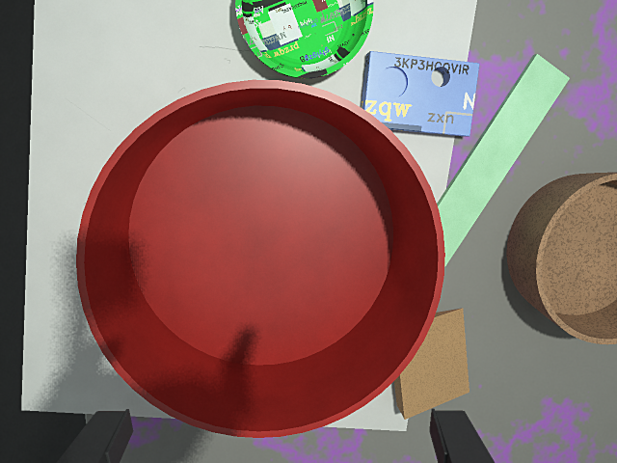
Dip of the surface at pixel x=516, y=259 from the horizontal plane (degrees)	84
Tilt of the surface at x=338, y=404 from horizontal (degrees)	90
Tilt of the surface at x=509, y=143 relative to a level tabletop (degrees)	0
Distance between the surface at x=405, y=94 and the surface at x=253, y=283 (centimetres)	19
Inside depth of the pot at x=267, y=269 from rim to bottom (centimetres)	9
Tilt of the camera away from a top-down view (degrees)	12
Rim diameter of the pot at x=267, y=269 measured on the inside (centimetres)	22
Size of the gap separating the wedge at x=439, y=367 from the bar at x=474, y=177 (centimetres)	4
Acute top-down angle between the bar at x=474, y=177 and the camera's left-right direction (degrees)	58
